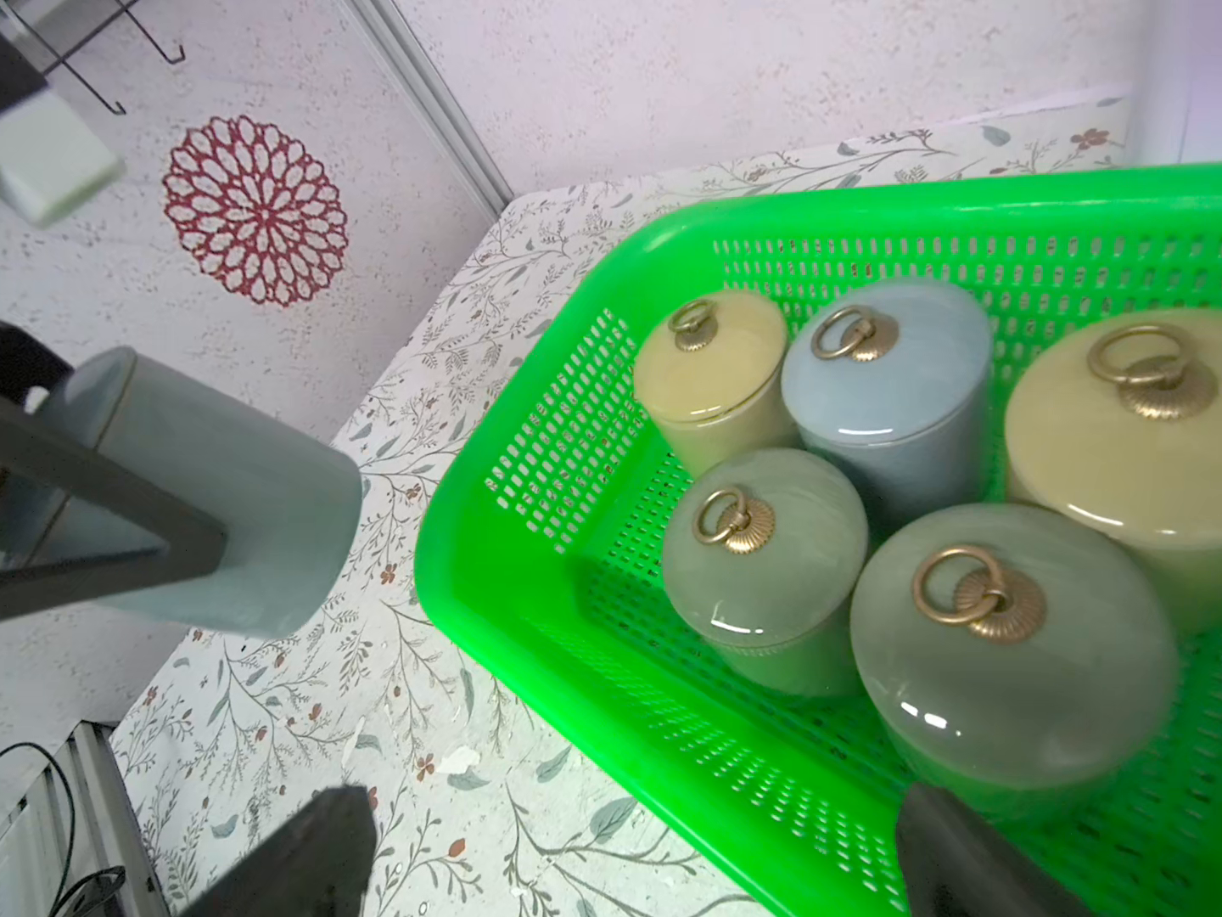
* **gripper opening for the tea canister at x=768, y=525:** 7.2 cm
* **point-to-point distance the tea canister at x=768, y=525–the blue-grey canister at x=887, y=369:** 7.6 cm
